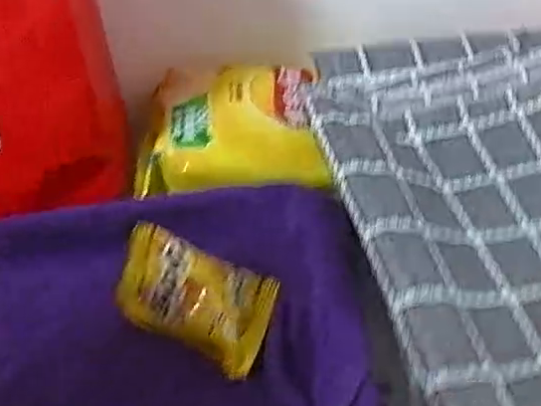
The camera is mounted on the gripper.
Query: Which is closer to where the photo was taken from, the yellow packet at pixel (181, 293) or the yellow crisp bag at pixel (236, 126)?
Result: yellow packet
Query: Hey, how wide's the yellow packet at pixel (181, 293) in cm? A rough figure will do.
Result: 5
Query: What's your best estimate of how long the yellow packet at pixel (181, 293) is in cm? A rough figure will do.
Result: 8
Query: distance from camera to the grey checked cloth in cm? A rough figure will do.
Result: 37
